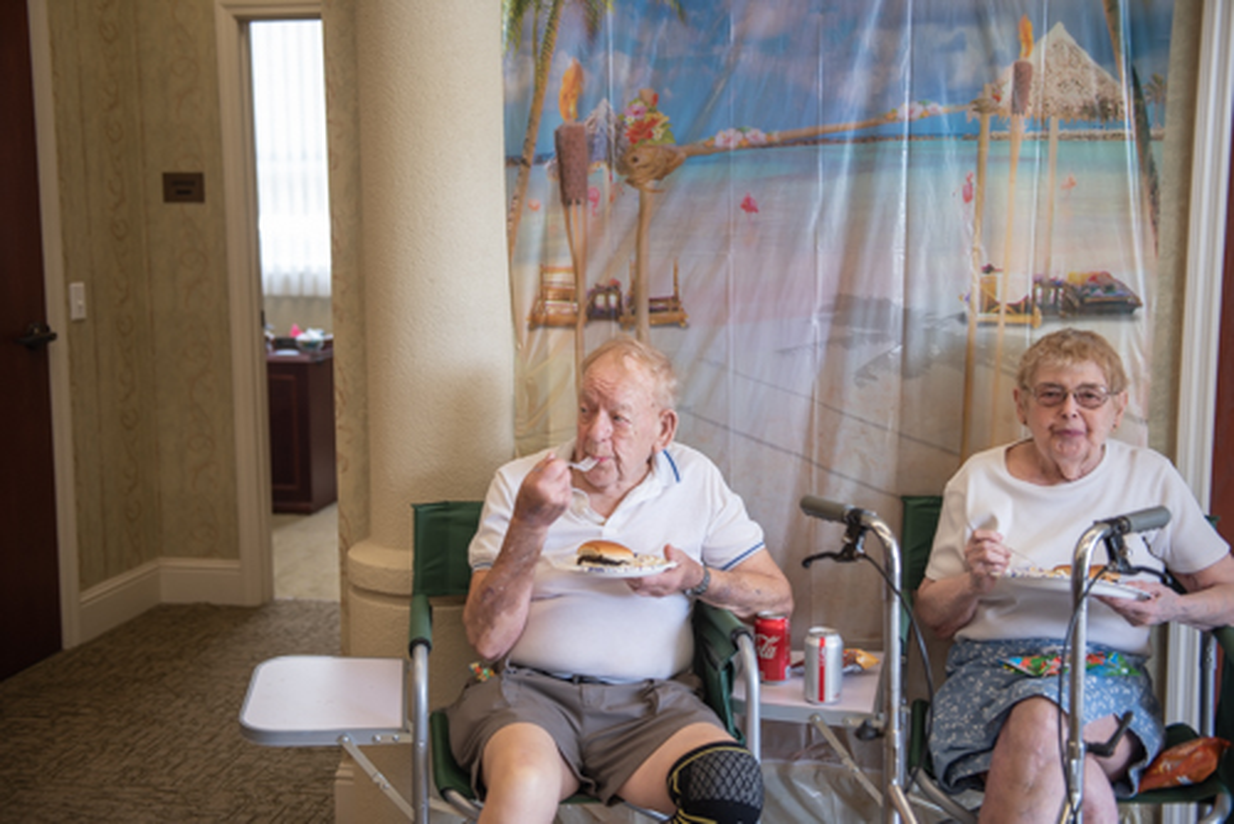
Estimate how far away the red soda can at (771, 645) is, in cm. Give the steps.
Edges: (771, 617), (774, 681)
True size ≈ 13.4 cm
Size in pixels = √((774 - 771)² + (681 - 617)²) = 64 px
Focal length ≈ 1120 px
Depth = focal length · true size / size in pixels = 1120 · 13.4 / 64 = 234.5 cm
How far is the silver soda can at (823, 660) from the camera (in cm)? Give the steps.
Edges: (823, 626), (823, 703)
True size ≈ 15.2 cm
Size in pixels = 703 - 626 = 77 px
Depth = focal length · true size / size in pixels = 1120 · 15.2 / 77 = 221.1 cm
